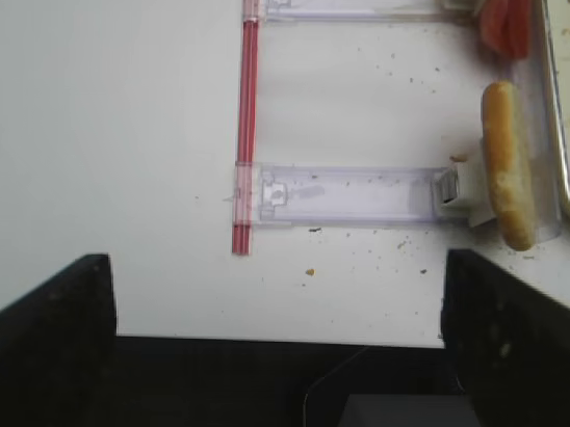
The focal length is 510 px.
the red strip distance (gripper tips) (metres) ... 0.219
